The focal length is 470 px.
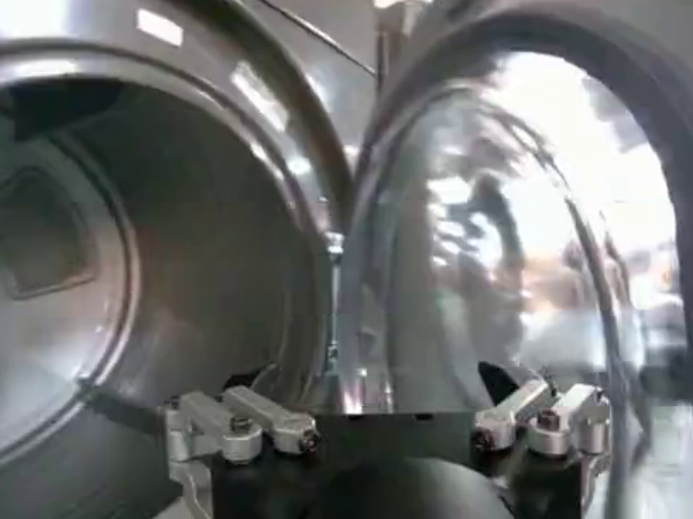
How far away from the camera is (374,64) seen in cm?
62.5

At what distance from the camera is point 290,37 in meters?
0.490

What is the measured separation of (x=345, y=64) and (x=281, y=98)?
0.394 ft

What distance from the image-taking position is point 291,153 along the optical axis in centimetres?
52.3

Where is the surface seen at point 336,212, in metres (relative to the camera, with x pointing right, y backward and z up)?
(-0.011, -0.561, 0.056)

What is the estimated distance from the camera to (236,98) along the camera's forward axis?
461mm

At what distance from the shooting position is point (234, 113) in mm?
463

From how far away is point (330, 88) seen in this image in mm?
541

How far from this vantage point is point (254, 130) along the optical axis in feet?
1.586

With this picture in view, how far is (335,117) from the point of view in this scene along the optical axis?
1.784 ft

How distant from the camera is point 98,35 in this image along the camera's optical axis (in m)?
0.351

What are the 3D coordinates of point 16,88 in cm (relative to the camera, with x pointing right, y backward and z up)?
(-21.8, -31.5, 11.3)

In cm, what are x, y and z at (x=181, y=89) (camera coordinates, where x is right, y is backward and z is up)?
(-14.6, -41.9, 15.1)
